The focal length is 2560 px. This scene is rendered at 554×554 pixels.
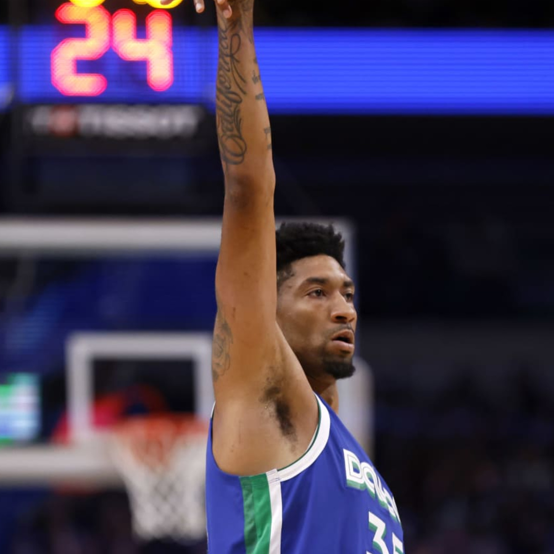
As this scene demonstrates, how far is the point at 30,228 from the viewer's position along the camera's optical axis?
14.8m

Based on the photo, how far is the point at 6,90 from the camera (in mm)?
18697

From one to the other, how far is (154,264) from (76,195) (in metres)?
1.85

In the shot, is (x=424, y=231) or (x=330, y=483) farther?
(x=424, y=231)

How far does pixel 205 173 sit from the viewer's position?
21.2 meters

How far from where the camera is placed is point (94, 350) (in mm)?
15726

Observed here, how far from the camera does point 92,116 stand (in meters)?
13.0

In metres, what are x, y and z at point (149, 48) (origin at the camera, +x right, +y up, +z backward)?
(-0.65, 1.17, -13.08)

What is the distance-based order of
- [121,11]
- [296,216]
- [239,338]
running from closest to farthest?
[239,338] < [121,11] < [296,216]

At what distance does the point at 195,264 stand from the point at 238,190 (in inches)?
429

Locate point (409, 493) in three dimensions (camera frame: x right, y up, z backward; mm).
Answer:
(1240, -2020, -23861)

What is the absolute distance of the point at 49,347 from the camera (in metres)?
15.9

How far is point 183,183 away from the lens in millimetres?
14951

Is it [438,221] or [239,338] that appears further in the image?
[438,221]

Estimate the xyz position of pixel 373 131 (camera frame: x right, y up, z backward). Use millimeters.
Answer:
(735, 1105, -19516)

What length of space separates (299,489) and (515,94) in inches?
568

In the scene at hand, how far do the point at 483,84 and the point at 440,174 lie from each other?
3556 mm

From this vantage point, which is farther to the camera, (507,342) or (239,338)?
(507,342)

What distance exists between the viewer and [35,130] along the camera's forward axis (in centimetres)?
1307

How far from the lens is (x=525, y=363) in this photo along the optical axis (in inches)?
985

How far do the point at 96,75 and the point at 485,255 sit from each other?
1283cm

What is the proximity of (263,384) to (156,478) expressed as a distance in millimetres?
10058

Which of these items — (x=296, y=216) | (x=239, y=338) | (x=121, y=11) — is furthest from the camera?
(x=296, y=216)
